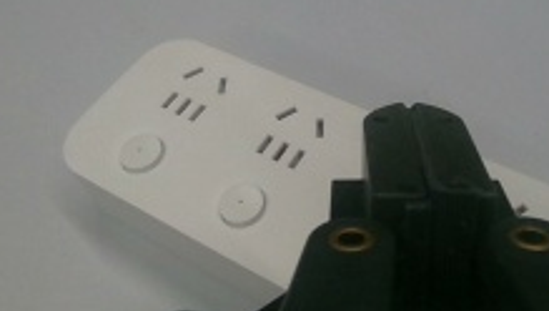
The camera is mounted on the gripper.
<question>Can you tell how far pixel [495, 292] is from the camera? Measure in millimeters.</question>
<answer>67 millimeters</answer>
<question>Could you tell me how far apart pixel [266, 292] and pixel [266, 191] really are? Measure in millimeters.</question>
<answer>31 millimeters</answer>
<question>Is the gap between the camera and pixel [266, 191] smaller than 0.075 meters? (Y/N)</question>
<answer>N</answer>
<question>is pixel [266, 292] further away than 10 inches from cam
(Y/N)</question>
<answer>N</answer>
